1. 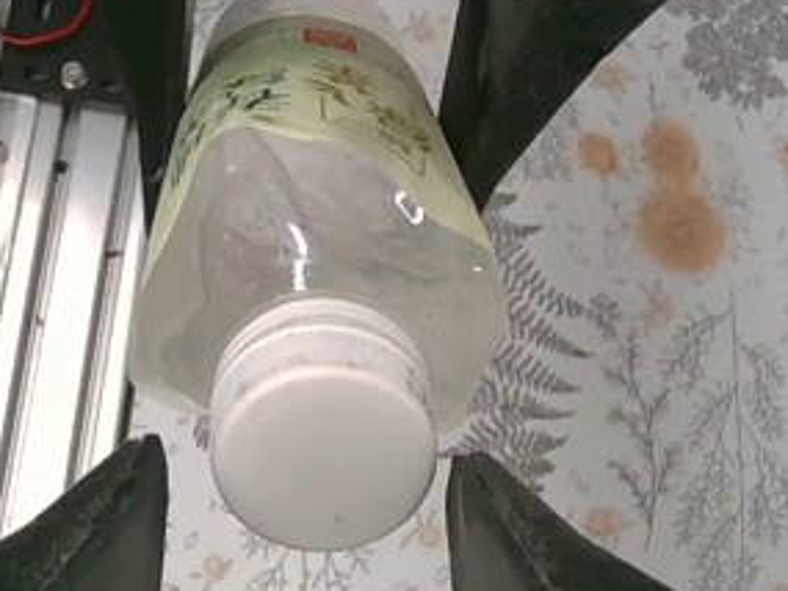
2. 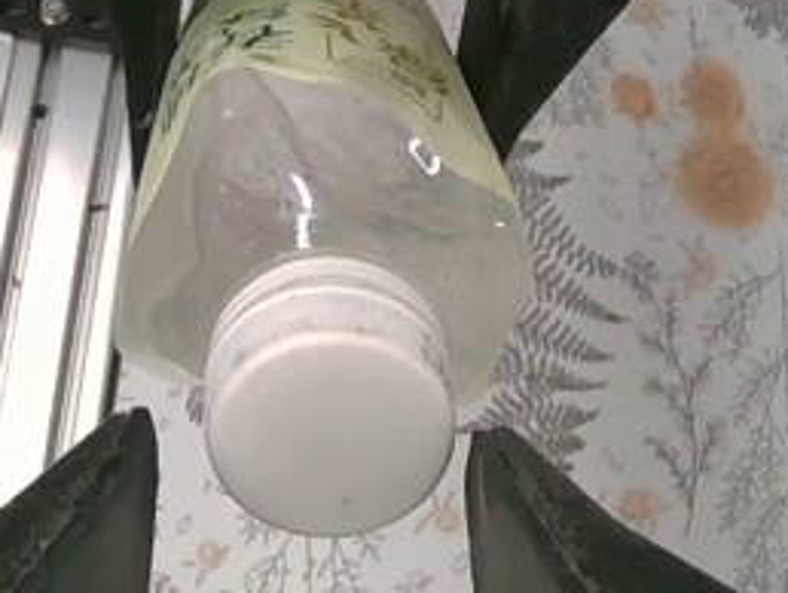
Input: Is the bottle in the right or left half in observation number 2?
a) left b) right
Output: a
